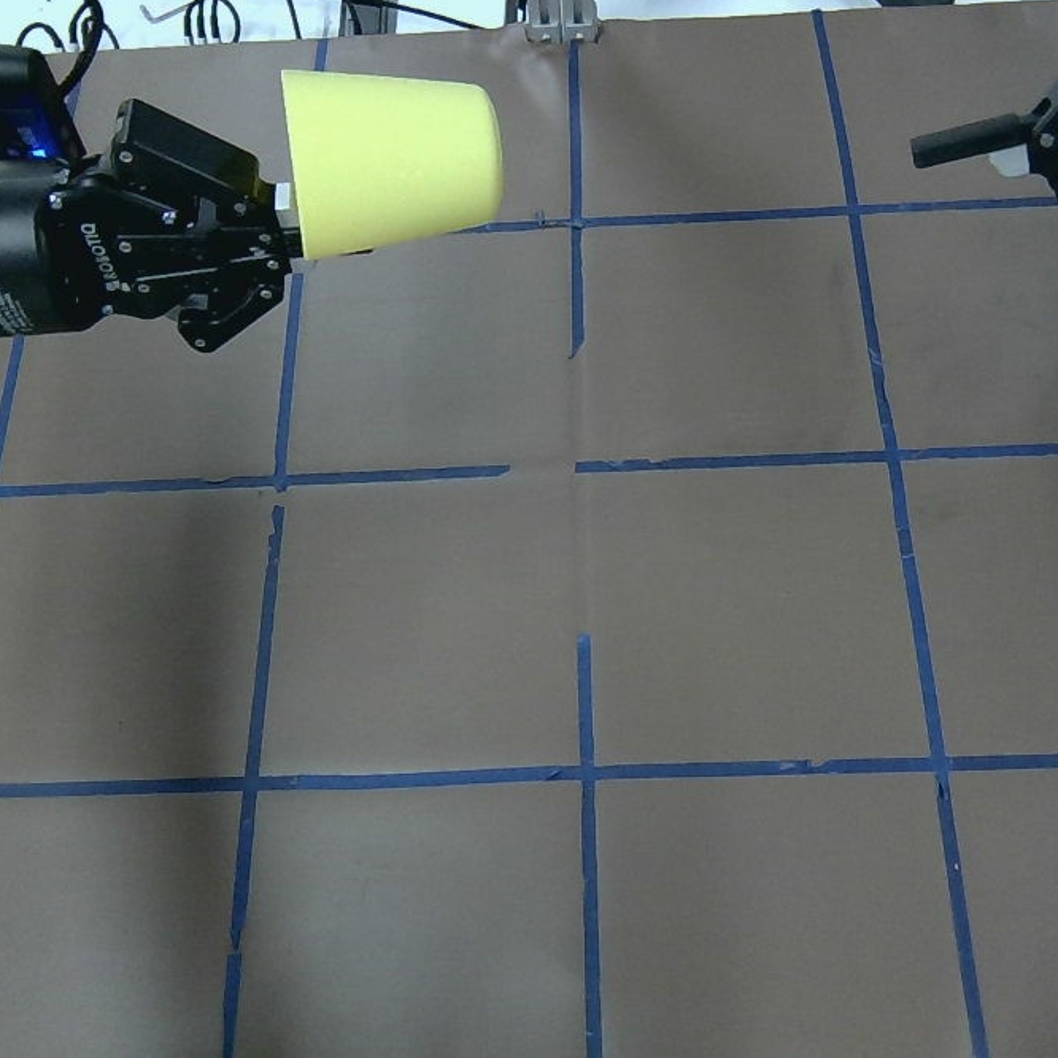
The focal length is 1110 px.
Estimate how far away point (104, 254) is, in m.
0.478
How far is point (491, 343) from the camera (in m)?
0.939
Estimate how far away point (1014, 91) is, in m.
1.011
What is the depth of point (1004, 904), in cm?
73.8
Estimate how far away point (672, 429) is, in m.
0.895
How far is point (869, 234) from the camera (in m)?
0.955
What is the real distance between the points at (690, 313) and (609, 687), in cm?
33.0
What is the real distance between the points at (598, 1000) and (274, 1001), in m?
0.215
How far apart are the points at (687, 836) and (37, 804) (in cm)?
46.5
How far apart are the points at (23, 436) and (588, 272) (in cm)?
49.4
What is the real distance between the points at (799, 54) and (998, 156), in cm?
71.2
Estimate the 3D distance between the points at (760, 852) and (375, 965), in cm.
27.0
